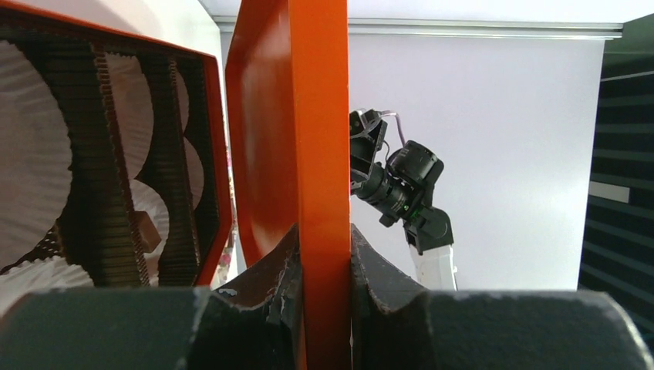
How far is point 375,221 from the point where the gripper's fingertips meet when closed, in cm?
70.6

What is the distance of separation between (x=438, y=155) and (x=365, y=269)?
2.617 ft

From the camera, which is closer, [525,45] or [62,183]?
[62,183]

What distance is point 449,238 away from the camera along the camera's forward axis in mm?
519

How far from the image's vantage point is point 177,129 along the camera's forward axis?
0.271m

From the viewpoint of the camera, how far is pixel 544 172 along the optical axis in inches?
34.50

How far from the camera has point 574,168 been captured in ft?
2.905

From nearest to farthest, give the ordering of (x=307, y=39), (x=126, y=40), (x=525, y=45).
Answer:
(x=307, y=39)
(x=126, y=40)
(x=525, y=45)

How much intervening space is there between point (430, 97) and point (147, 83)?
68.4 cm

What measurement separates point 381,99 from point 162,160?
60.8 cm

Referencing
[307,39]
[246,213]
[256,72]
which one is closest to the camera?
[307,39]

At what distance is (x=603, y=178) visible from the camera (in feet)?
6.584

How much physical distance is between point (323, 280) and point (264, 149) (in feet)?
0.536

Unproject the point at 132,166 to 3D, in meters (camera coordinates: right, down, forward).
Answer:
(-0.145, -0.016, 0.241)

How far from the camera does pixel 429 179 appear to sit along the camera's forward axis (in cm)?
51.8

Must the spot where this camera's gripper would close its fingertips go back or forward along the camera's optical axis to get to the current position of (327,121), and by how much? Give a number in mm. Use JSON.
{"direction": "back", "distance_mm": 58}

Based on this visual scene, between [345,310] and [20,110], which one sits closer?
[345,310]

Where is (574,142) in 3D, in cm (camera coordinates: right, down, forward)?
(64.2, -12.3, 87.2)

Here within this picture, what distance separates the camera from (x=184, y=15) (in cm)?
44.0

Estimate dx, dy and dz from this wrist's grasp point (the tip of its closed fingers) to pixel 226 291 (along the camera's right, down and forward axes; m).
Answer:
(-0.022, 0.005, -0.075)

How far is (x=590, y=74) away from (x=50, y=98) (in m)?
1.082

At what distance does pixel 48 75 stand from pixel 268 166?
126mm

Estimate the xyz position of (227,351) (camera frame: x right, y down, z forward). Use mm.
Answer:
(-14, 21, 43)

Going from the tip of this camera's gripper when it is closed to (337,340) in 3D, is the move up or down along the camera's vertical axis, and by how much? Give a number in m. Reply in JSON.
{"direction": "down", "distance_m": 0.029}

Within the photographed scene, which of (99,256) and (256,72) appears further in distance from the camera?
(256,72)

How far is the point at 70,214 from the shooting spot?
0.576 ft

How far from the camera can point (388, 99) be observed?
794 millimetres
